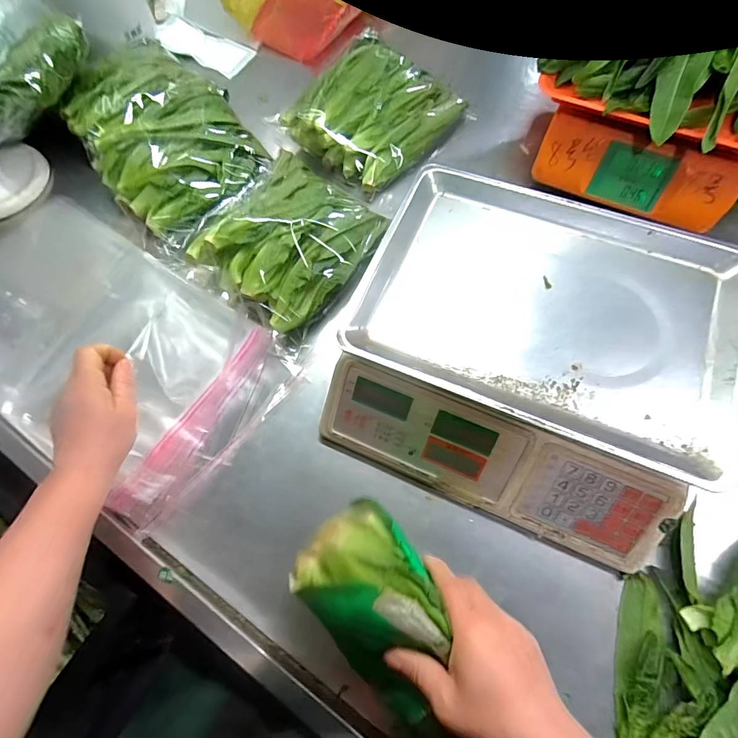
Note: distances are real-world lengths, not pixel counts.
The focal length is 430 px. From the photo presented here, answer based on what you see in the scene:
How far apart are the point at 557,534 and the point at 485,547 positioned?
0.069 metres

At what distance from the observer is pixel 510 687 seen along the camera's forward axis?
0.282m

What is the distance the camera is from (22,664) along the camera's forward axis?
0.941ft

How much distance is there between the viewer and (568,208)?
44.2cm

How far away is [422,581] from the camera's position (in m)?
0.322

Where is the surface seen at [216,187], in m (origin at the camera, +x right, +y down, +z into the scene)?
(-0.194, -0.232, 0.548)

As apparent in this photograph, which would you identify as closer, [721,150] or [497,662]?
[497,662]

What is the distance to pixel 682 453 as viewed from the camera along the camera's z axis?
0.350m

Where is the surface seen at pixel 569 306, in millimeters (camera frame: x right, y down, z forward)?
(192, -60, 409)

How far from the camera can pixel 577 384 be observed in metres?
0.379

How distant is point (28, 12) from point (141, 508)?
808 millimetres

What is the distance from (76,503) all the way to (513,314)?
0.410m

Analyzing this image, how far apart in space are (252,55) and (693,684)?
990 mm

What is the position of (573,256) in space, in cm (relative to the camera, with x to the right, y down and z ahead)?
(20.4, -11.2, 42.7)

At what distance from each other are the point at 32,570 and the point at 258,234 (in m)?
0.363

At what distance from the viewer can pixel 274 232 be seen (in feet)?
1.586

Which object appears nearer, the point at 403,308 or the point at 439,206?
the point at 403,308

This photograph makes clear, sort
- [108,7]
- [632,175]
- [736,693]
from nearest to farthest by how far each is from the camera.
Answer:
[736,693] < [632,175] < [108,7]

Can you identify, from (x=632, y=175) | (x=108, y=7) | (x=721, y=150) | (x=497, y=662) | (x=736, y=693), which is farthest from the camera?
(x=108, y=7)

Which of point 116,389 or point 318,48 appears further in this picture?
point 318,48

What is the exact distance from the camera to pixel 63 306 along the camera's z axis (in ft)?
1.744

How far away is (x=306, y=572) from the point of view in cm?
31.2

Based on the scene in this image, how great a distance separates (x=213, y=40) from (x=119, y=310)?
1.751ft
